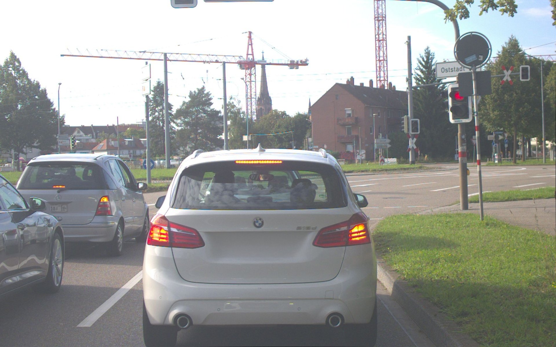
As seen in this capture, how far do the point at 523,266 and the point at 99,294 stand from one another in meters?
4.83

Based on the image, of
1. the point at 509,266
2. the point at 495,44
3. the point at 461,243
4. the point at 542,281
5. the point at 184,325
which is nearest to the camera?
the point at 184,325

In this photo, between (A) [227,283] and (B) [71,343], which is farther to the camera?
(B) [71,343]

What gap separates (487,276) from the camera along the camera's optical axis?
10790 millimetres

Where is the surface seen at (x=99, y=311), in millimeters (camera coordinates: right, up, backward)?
(-1734, -1379, -9724)

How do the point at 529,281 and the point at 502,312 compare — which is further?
the point at 529,281

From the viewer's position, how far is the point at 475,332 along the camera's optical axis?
7503 mm

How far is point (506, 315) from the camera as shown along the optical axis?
26.0 ft

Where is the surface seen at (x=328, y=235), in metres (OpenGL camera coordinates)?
(0.37, -0.46, -7.00)

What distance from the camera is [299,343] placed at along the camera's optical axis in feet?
25.8

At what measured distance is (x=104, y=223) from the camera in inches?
569

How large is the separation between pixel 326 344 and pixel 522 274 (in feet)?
12.1

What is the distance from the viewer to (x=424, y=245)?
14.0m

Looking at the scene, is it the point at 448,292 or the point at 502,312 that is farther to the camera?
the point at 448,292

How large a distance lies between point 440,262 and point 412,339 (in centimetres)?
398

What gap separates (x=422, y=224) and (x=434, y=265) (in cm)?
636

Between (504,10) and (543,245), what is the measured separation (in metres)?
3.92

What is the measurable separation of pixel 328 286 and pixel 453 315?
1820mm

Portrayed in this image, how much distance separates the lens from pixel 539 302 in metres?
8.70

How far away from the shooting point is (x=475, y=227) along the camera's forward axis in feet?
58.1

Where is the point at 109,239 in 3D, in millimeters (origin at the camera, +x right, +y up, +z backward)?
(-2428, -1004, -14469)

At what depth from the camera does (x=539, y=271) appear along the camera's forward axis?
1083 cm

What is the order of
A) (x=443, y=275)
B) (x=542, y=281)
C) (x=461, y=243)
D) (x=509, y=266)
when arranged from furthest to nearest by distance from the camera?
(x=461, y=243)
(x=509, y=266)
(x=443, y=275)
(x=542, y=281)
